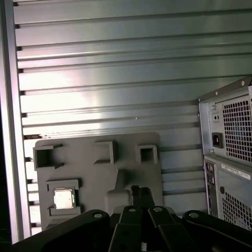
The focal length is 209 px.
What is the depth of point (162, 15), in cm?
36.9
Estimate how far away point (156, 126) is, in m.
0.373
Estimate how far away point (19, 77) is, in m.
0.371
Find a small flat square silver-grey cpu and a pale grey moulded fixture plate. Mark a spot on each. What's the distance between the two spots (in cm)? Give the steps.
Small flat square silver-grey cpu: pixel (63, 198), depth ≈ 35.3 cm
Pale grey moulded fixture plate: pixel (96, 173), depth ≈ 36.6 cm
Gap in the image plane ≈ 6.8 cm
Depth gap = 36.6 − 35.3 = 1.3 cm
Total distance = √(gap in the image plane² + depth gap²) = √(6.8² + 1.3²) = 6.9 cm
